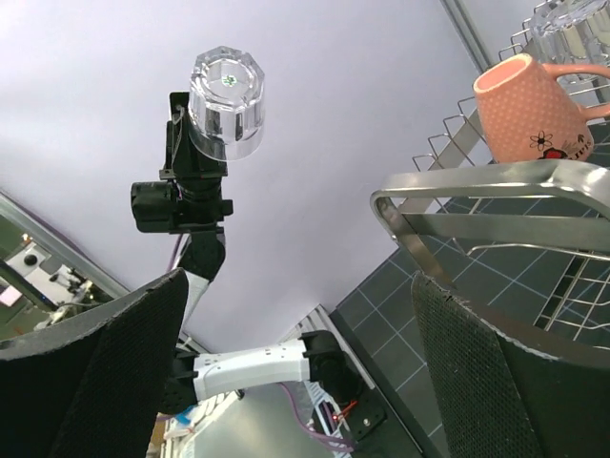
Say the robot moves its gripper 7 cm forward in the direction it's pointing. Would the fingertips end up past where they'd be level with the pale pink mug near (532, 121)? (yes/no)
No.
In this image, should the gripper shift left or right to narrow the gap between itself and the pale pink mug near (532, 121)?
right
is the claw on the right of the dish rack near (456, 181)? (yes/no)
No.
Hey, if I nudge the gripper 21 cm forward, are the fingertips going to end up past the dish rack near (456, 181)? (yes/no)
Yes.
